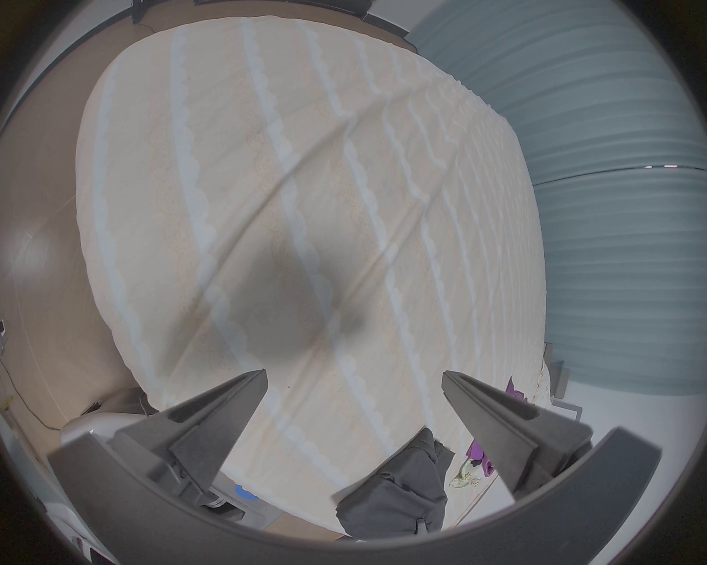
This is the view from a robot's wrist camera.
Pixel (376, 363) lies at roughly 19 centimetres from the camera.
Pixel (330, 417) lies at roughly 16 centimetres from the camera.
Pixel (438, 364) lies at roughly 24 centimetres from the camera.
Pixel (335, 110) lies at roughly 16 centimetres from the camera.
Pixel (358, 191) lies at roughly 17 centimetres from the camera.
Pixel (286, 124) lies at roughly 13 centimetres from the camera.
